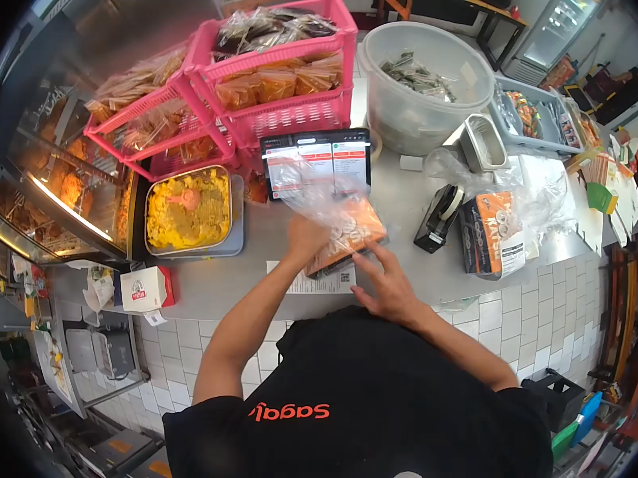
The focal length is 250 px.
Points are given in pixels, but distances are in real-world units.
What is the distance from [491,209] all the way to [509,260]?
0.120 metres

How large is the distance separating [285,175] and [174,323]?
1613 mm

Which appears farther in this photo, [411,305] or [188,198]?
[188,198]

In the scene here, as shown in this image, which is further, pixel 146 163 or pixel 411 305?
pixel 146 163

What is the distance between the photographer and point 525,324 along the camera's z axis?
1222 millimetres

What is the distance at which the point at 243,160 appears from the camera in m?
0.627

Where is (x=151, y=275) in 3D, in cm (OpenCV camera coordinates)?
(-46.1, 10.3, 55.5)

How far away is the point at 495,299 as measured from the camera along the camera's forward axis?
1.266m

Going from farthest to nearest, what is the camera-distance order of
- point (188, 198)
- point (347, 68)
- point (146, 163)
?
1. point (146, 163)
2. point (188, 198)
3. point (347, 68)

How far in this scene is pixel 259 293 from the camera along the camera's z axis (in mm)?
388

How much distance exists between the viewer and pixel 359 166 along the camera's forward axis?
550 millimetres

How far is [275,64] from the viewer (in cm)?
44.9

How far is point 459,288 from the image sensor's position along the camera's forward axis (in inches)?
22.83

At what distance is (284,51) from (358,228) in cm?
34.9

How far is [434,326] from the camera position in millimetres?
361

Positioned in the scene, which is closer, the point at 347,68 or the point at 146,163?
the point at 347,68

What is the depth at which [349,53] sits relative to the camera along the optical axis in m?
0.333

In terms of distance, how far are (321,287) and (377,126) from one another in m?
0.426

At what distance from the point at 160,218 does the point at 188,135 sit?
0.813ft

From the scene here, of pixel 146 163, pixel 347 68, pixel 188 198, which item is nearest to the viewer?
pixel 347 68

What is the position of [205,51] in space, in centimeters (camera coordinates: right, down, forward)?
(-22.9, -36.4, 33.6)

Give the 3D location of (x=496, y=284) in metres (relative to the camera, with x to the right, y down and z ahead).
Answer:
(0.479, 0.128, 0.529)

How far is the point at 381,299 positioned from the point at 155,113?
2.193ft
